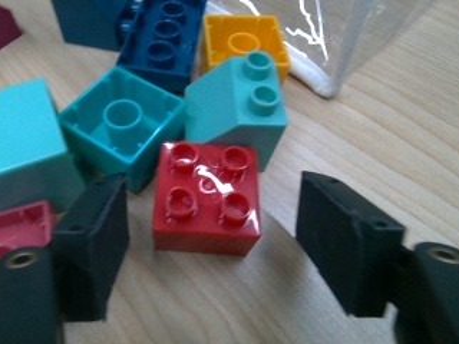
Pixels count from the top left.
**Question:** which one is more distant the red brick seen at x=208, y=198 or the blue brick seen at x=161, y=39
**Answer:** The blue brick is farther.

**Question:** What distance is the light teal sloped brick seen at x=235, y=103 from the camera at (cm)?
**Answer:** About 10.1 cm.

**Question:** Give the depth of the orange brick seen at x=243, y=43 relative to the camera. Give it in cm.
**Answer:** About 13.0 cm.

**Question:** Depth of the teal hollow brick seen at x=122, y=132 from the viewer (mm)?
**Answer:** The camera is 104 mm from the teal hollow brick seen at x=122, y=132.

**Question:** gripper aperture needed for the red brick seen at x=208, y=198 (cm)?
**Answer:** Best guess: 3.1 cm.

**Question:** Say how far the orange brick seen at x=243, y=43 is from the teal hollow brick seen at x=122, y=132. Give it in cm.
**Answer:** ~6.6 cm

